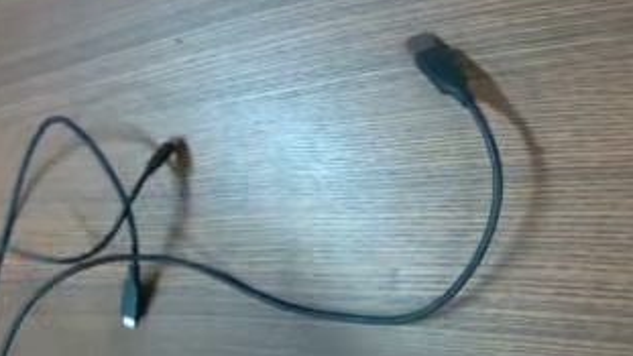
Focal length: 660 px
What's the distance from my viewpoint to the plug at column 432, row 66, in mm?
The depth is 311 millimeters.
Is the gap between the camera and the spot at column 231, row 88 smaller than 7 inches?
no
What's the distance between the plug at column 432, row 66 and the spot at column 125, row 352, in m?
approx 0.249 meters
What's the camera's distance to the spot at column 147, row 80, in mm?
Looks like 409 millimeters.
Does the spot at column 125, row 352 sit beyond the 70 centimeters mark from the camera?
no
